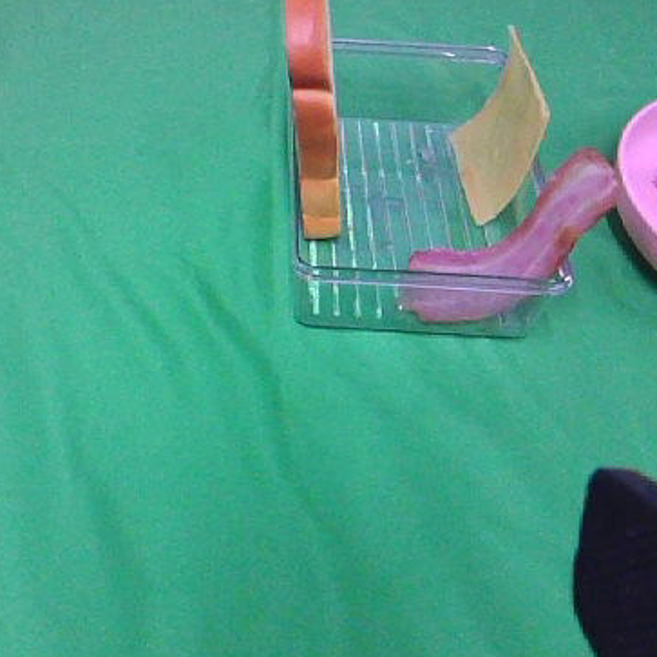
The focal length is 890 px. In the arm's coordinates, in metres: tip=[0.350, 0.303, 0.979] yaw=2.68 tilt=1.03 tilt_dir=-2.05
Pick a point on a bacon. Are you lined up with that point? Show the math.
Bacon: pixel (580, 192)
Going straight down, the gripper lands: below the image
Offset right in the image: about 0.183 m
Offset up in the image: about 0.257 m
Image right, in the arm's axes = (cos(yaw), sin(yaw)) = (cos(2.68), sin(2.68)) = (-0.895, 0.445)
Image up, in the arm's axes = (-sin(yaw), cos(yaw)) = (-0.445, -0.895)
Move = offset right * image right + offset up * image up = 0.183 * (-0.895, 0.445) + 0.257 * (-0.445, -0.895) = (-0.278, -0.149) m
Goal = tip + move = (0.350, 0.303) + (-0.278, -0.149) = (0.072, 0.154) m
Distance to move = sqrt((-0.278)^2 + (-0.149)^2) = 0.315 m
Lined up (within 0.02 m)? 0.315 >= 0.02, so no
